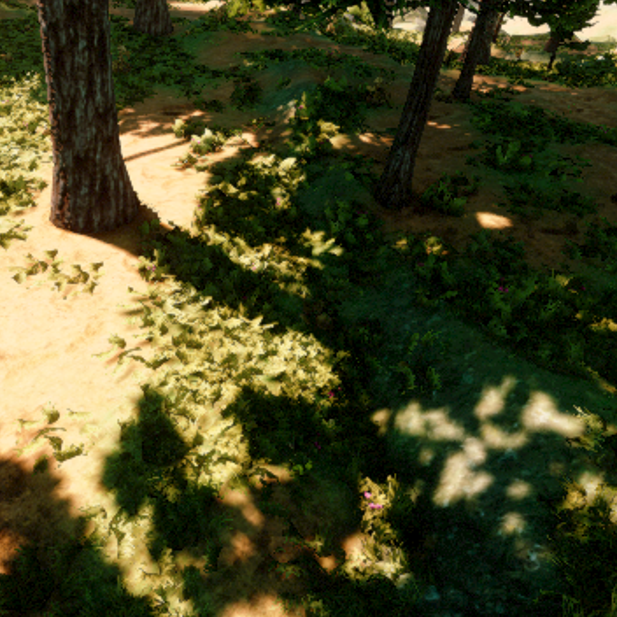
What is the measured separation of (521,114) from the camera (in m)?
13.2

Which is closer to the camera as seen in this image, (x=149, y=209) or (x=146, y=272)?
(x=146, y=272)

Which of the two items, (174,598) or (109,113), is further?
(109,113)

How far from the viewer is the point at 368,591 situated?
5067mm

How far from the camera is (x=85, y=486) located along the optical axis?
5273 mm

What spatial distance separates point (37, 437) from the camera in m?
5.54

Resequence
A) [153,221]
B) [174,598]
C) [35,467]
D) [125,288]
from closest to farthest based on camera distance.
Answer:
[174,598]
[35,467]
[125,288]
[153,221]

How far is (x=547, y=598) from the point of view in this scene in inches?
174

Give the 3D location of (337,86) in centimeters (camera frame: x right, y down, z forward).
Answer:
(67, -522, 1262)

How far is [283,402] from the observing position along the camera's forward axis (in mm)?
6384

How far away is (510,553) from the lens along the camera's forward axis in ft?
15.9

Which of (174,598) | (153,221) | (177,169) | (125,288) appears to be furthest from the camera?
(177,169)

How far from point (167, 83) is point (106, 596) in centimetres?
1283

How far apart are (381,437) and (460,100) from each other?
1159 cm

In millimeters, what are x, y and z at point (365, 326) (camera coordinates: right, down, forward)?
(665, 172, 7129)

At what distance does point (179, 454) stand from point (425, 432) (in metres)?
2.45

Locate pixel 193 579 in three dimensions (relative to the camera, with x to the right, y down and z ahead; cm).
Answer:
(-95, 212, 482)

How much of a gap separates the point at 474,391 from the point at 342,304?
2.21 meters

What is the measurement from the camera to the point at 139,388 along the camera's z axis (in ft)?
20.4

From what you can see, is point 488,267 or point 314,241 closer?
point 488,267

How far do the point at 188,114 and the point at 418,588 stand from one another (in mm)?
10844

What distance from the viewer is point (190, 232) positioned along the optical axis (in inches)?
331

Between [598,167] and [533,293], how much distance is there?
5.42 metres
